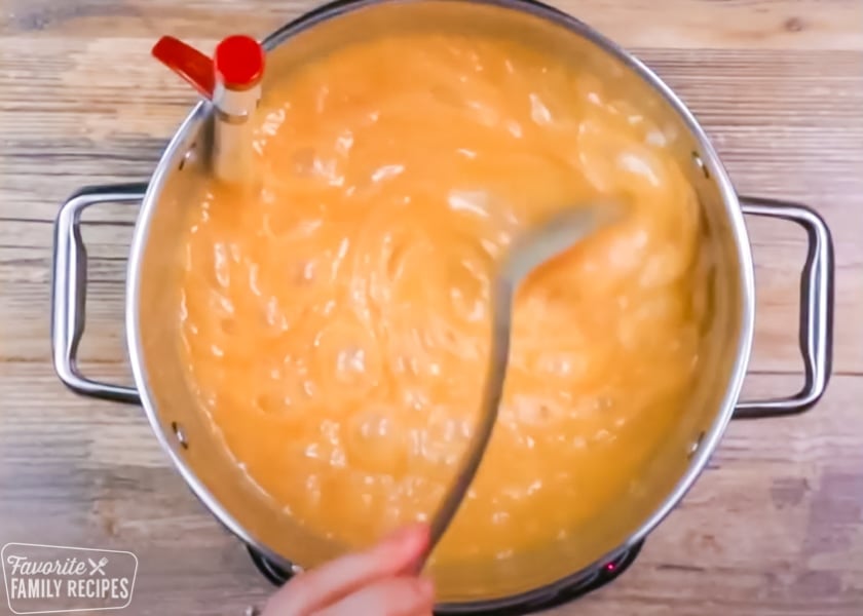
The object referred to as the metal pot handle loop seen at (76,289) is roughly 9.1 centimeters long.
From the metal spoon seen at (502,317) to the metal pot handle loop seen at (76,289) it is 19.7 centimeters.
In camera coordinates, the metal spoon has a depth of 74.1 centimeters.
